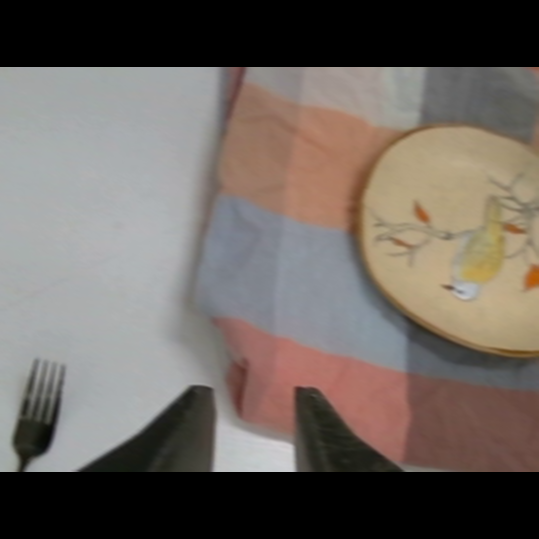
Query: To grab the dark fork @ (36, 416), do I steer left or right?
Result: Left, judging by the image.
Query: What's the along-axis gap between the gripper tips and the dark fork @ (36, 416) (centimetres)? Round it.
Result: Around 12 centimeters forward.
